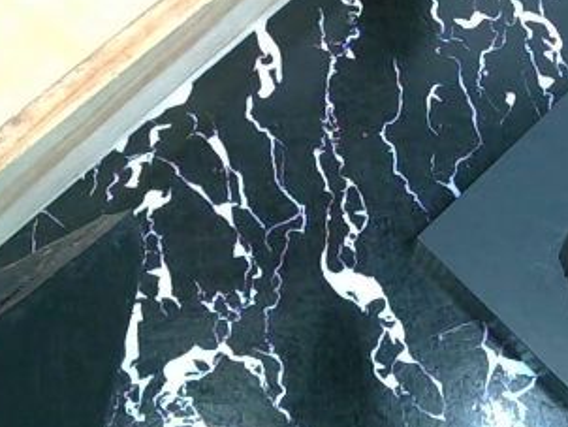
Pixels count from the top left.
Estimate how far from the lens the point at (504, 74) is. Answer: Approx. 356 mm
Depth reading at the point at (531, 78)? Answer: Approx. 355 mm
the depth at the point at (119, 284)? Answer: Approx. 141 mm
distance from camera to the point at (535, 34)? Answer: Approx. 361 mm
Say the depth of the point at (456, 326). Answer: Approx. 325 mm
